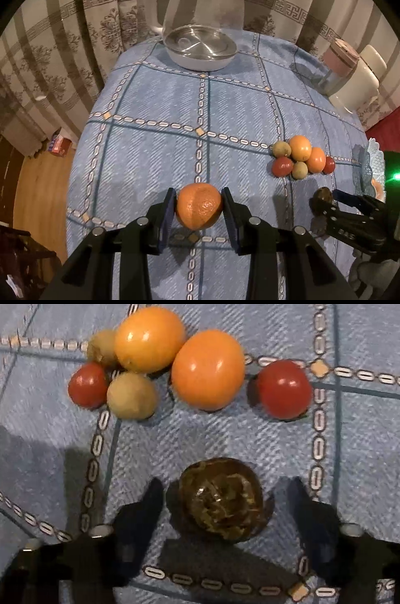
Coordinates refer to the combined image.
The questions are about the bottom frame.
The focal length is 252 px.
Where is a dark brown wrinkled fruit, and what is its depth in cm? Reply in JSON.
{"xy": [221, 500], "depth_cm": 10.5}
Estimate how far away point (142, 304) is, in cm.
16.0
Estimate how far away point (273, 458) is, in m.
0.130
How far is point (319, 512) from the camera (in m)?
0.090
